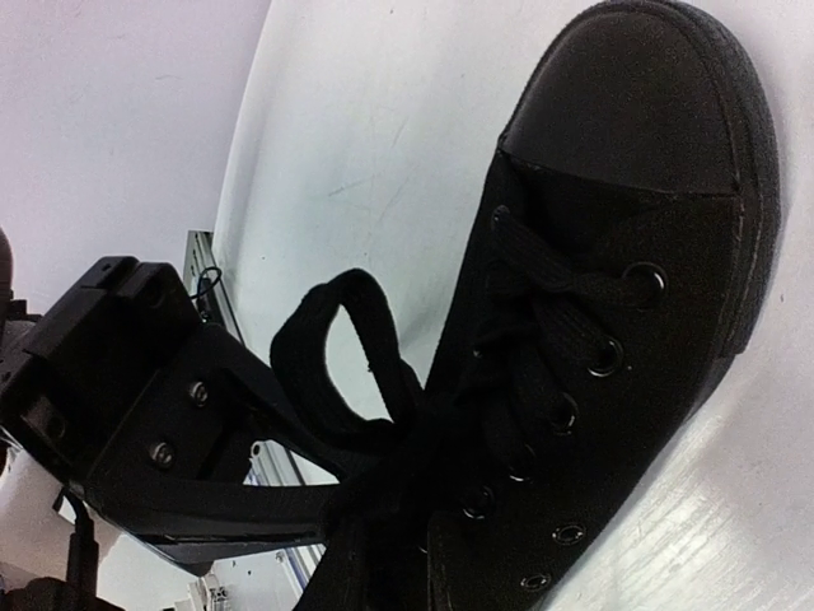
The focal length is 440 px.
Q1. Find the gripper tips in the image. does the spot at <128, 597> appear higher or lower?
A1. The spot at <128, 597> is lower in the image.

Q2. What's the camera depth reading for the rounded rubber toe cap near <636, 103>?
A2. 7.7 cm or so.

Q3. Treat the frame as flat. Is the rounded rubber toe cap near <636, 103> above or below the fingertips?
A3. In the frame, the rounded rubber toe cap near <636, 103> is above the fingertips.

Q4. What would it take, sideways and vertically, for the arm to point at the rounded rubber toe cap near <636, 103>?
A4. Go 4.9 cm right and 9.2 cm up.

